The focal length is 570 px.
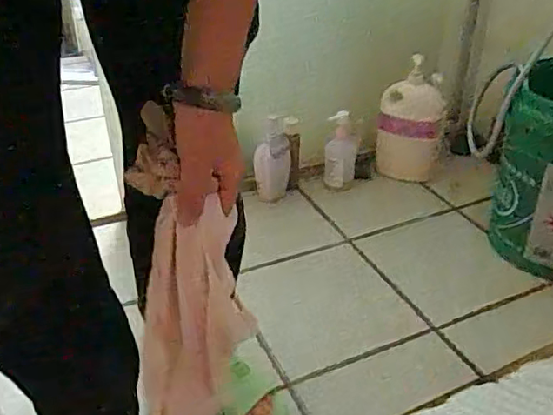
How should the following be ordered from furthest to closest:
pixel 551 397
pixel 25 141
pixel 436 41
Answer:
pixel 436 41, pixel 551 397, pixel 25 141

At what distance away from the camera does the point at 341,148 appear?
1.366 m

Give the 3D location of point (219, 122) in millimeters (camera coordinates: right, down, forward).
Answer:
(-49, -74, 488)

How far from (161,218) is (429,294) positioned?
936mm

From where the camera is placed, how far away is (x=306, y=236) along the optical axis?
1.321 meters

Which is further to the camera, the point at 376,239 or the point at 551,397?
the point at 376,239

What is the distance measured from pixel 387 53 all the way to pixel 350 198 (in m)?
0.380

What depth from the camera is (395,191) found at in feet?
4.815

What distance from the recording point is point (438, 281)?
51.48 inches

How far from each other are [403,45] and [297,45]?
0.857 feet

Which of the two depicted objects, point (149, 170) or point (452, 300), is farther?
point (452, 300)

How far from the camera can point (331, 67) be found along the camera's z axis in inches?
53.45

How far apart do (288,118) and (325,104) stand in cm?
10.0

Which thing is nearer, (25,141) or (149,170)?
(149,170)

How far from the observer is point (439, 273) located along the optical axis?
4.315 ft

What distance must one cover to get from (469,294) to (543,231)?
0.742ft

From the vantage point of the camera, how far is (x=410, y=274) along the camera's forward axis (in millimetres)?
1355

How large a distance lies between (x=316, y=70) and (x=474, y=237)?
53.4cm

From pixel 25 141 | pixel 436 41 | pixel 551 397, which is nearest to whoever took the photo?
pixel 25 141

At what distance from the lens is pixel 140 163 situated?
494 mm

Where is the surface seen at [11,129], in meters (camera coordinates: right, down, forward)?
(-0.264, -0.078, 0.563)

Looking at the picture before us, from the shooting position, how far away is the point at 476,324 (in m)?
1.001

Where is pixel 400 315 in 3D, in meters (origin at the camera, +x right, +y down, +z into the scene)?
(0.230, 0.200, 1.058)
